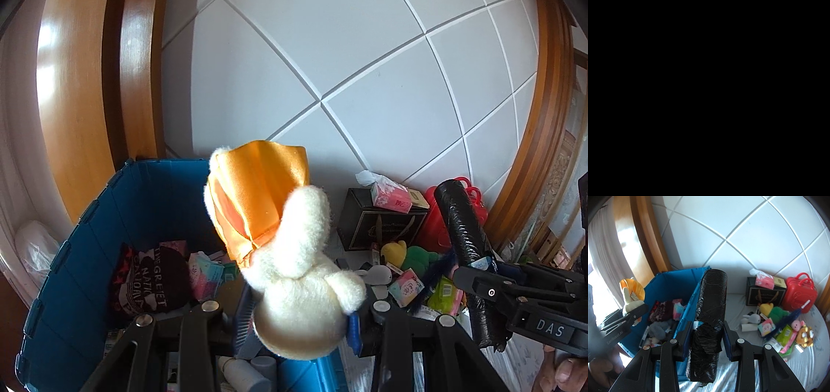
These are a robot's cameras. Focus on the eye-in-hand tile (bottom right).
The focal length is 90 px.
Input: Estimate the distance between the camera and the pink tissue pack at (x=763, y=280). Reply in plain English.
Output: Maybe 45.6 centimeters.
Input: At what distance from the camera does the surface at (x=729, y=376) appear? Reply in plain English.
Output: Around 33.4 centimeters.
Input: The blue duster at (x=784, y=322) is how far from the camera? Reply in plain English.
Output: About 38.1 centimeters from the camera.
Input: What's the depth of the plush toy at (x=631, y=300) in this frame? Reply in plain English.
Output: Roughly 13.6 centimeters.
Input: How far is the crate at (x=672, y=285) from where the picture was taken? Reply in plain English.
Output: Roughly 68.2 centimeters from the viewpoint.
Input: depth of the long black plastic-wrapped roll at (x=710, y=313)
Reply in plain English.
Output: 10.3 centimeters.
